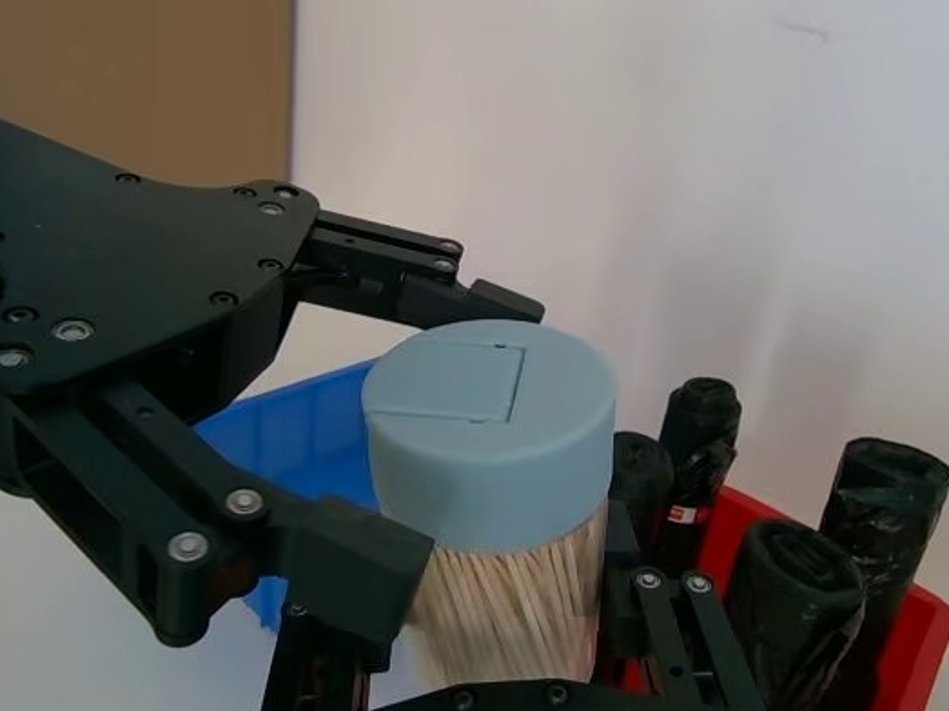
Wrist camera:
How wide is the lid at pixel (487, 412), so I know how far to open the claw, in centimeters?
Approximately 4.4 centimeters.

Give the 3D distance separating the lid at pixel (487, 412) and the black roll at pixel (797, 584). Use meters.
The distance is about 0.188 meters.

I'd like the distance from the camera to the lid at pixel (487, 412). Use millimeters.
Its depth is about 124 millimeters.

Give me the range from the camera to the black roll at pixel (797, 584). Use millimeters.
Estimated at 252 millimeters.

